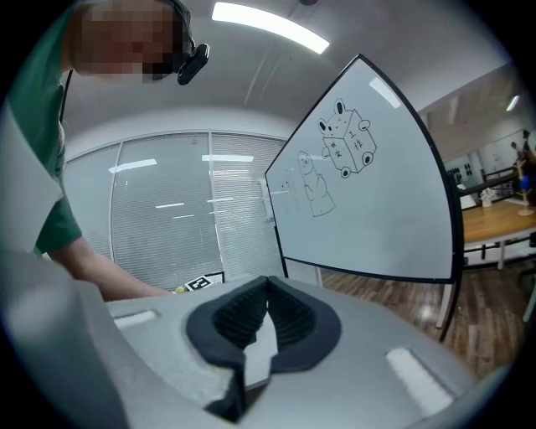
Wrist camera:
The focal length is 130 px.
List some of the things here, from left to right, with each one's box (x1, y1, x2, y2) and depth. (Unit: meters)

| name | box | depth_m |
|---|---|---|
| white window blind | [212, 133, 283, 280] | 1.277 |
| white window blind | [286, 260, 319, 286] | 1.471 |

